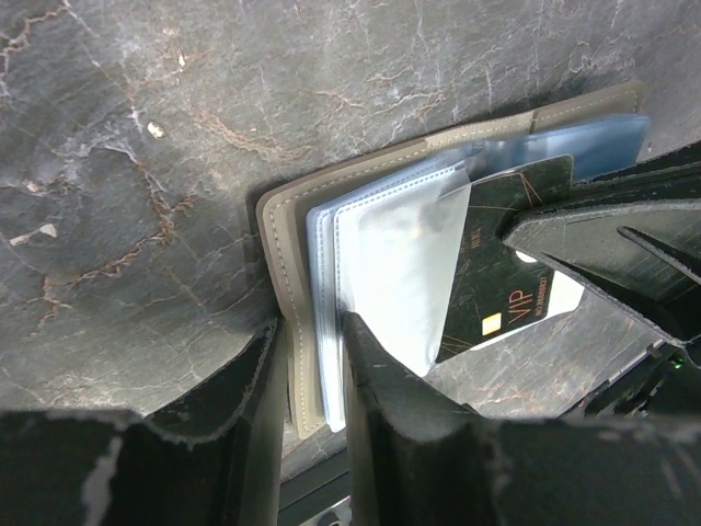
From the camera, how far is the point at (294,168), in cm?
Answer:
It's 12.6 centimeters away.
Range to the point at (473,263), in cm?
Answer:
The depth is 17.2 centimeters.
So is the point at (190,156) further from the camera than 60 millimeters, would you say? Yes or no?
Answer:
Yes.
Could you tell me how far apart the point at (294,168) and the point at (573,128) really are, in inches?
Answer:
roughly 4.1 inches
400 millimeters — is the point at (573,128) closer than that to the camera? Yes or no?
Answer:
Yes.
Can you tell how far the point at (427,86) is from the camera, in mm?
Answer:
139 millimeters or so.
